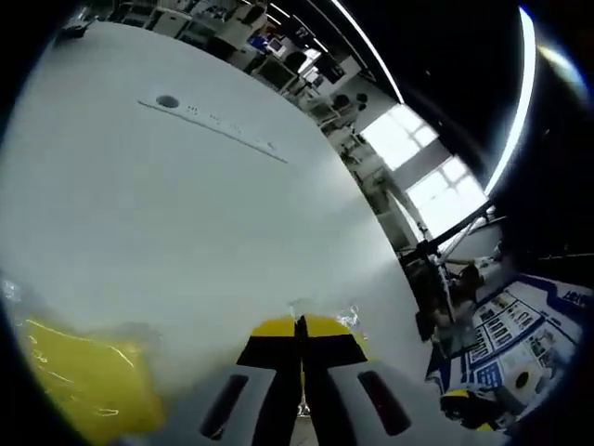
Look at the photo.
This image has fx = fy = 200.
Prompt: From this vantage point, how far off is the spot at x=393, y=157, in meters?
Response: 4.59

Prompt: Please report the distance between the lens and the spot at x=147, y=121. Report lengths in meters.
Response: 0.16

Prompt: Check: the spot at x=206, y=89 nearer than 0.2 m to camera? (yes/no)
Response: no

Prompt: Is the spot at x=346, y=107 out past 7 m from the camera? (yes/no)
Response: no

